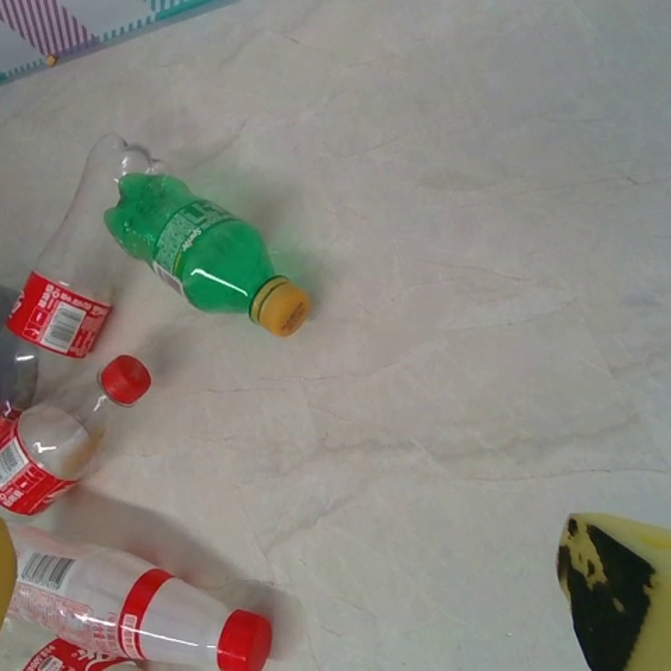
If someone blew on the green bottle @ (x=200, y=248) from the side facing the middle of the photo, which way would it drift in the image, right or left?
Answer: left
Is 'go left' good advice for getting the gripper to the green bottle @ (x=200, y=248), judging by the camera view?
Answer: yes
